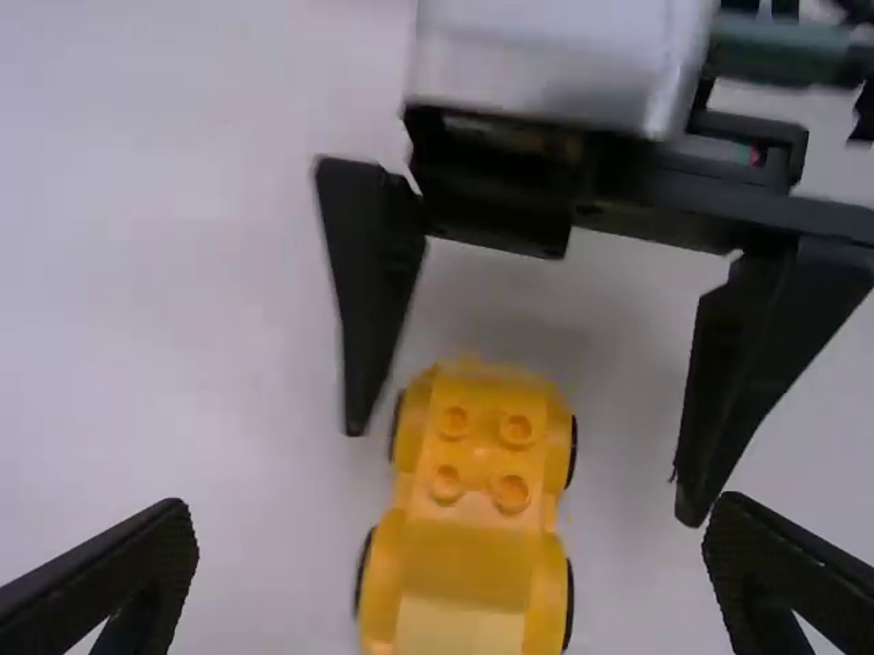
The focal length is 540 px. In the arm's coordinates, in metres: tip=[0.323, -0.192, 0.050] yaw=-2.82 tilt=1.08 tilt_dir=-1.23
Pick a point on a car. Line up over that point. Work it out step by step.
Car: at (467, 547)
Spot straight below the gripper: (458, 579)
Gap right in the picture: about 0.002 m
Gap up in the picture: about 0.007 m
Picture right, in the arm's axes = (cos(yaw), sin(yaw)) = (cos(-2.82), sin(-2.82)) = (-0.949, -0.316)
Picture up, in the arm's axes = (-sin(yaw), cos(yaw)) = (0.316, -0.949)
Move = gap right * picture right + gap up * picture up = 0.002 * (-0.949, -0.316) + 0.007 * (0.316, -0.949) = (0.000, -0.007) m
Goal = tip + move = (0.323, -0.192) + (0.000, -0.007) = (0.323, -0.199) m
Length of the move = sqrt(0.000^2 + (-0.007)^2) = 0.007 m
Lined up before the move (within 0.02 m)? 0.007 < 0.02, so yes
